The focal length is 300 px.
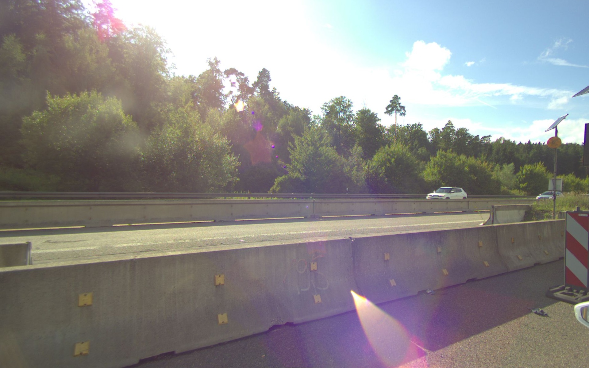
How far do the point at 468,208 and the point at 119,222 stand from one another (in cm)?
1927

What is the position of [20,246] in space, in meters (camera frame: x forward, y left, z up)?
(6.06, 5.54, -1.16)

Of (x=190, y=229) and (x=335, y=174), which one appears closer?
(x=190, y=229)

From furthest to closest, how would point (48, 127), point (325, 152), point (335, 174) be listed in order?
point (335, 174) > point (325, 152) > point (48, 127)

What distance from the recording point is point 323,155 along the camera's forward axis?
3077cm

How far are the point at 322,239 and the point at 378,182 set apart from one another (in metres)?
29.1

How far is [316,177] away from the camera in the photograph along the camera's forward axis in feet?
103

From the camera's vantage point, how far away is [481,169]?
153 feet

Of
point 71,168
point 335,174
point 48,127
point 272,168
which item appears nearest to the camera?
point 48,127

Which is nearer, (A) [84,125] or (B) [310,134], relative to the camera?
(A) [84,125]

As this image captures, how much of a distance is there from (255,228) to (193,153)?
19.9 meters

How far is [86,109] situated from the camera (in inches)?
766

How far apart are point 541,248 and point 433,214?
1057 cm

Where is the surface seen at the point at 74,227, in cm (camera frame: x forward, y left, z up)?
(866, 637, -114)

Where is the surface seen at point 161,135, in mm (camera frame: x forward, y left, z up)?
(24170, 10803, 3928)

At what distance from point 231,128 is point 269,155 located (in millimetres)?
7814

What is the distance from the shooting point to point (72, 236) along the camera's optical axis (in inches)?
283

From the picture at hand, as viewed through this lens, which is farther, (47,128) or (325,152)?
(325,152)

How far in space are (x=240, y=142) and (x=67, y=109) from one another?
2591 cm

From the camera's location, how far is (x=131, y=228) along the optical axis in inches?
343

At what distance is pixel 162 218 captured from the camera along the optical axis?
10261 millimetres

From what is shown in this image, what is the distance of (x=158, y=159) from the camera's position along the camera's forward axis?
2341 centimetres

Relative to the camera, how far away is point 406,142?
38645mm
